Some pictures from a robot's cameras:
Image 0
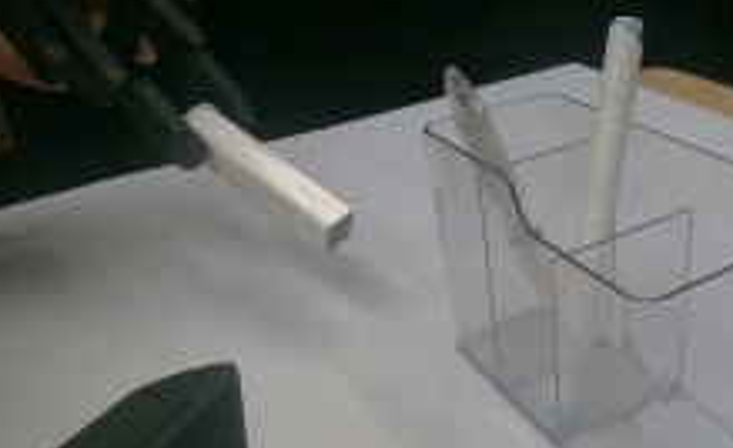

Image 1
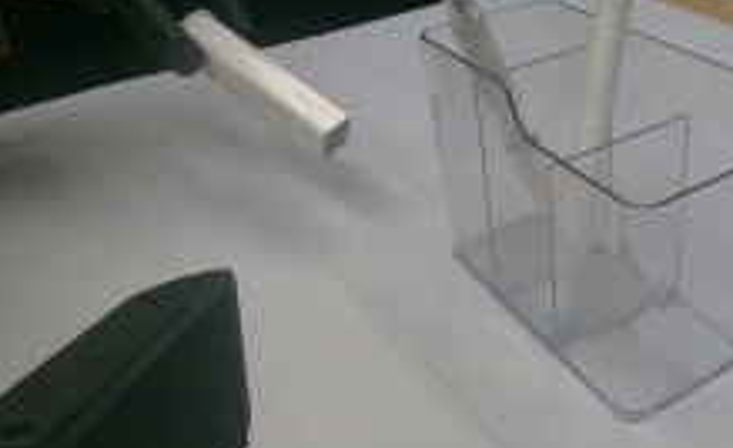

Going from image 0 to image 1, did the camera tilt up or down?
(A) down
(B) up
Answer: (A)
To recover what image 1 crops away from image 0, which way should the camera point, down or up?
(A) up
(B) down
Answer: (A)
